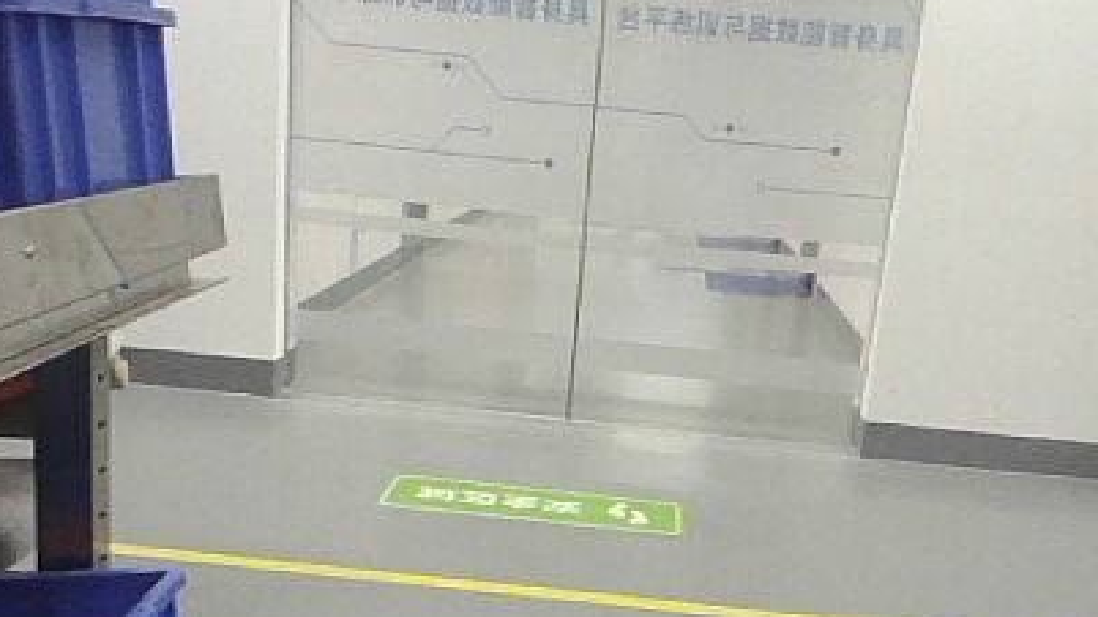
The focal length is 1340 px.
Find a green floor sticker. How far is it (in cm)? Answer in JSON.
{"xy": [411, 492], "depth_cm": 342.3}
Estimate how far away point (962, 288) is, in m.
4.029
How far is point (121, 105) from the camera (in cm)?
113.3
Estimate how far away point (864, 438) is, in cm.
417.2
